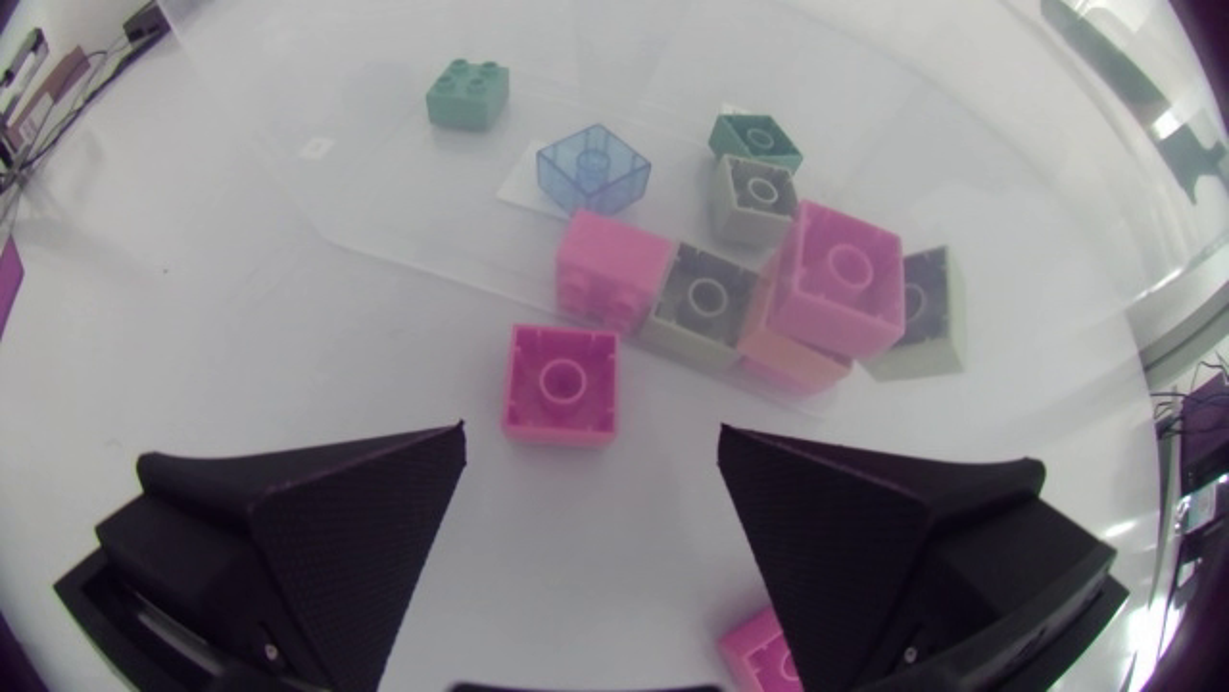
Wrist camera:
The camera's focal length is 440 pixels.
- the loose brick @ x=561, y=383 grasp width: 3.1 centimeters.
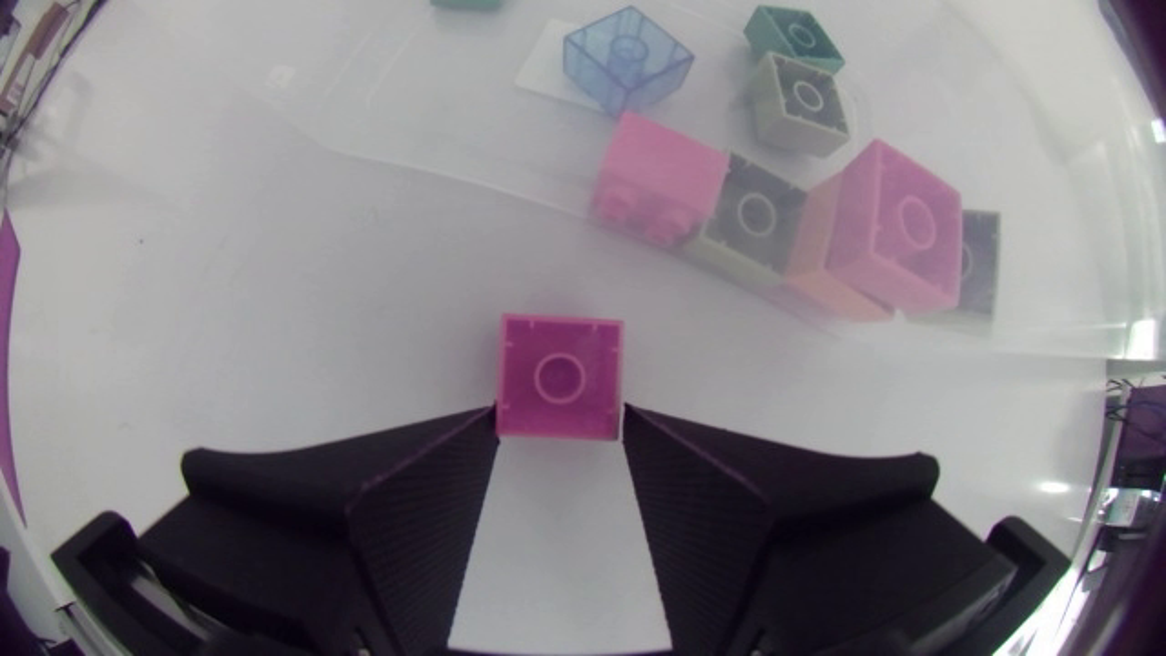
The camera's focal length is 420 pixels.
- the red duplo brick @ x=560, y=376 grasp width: 3.8 centimeters.
